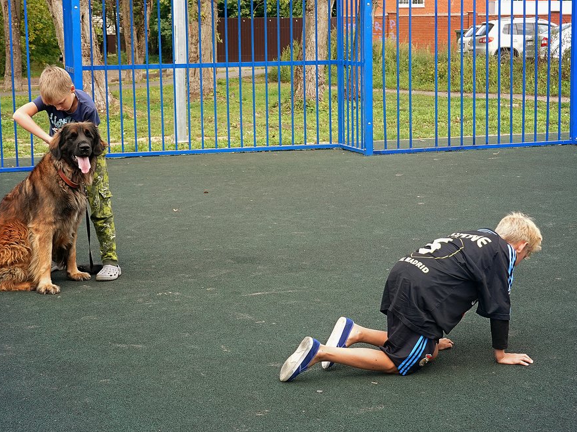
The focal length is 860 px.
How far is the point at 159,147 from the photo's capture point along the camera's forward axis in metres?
14.0

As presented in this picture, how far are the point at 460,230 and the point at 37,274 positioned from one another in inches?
143

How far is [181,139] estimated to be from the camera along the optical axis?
1429cm

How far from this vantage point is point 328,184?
10.0 m

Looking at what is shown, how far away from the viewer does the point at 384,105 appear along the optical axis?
1317 centimetres

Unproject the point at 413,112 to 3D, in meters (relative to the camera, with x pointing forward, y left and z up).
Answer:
(18.96, -2.75, 2.28)

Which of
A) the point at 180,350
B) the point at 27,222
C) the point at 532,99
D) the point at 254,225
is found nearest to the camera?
the point at 180,350

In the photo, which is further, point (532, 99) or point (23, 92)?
point (23, 92)

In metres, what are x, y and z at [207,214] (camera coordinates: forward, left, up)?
(8.42, 0.79, 0.02)

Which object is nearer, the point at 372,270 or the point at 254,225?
the point at 372,270

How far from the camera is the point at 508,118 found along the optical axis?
695 inches

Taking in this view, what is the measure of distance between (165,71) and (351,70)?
19.9m

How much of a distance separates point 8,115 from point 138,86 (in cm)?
1014

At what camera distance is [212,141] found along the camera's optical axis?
15213 millimetres

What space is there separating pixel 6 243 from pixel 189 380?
2.18 metres

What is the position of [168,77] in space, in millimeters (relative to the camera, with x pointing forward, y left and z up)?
(29681, 4149, 4798)

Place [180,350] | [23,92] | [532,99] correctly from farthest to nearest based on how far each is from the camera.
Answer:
[23,92]
[532,99]
[180,350]

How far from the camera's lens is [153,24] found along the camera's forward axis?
51615mm

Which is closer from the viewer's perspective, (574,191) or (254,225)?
(254,225)

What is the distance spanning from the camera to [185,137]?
1435 centimetres

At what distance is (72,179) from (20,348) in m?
1.42

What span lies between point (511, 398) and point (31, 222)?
3.36 m

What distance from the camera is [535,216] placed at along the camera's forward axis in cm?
801
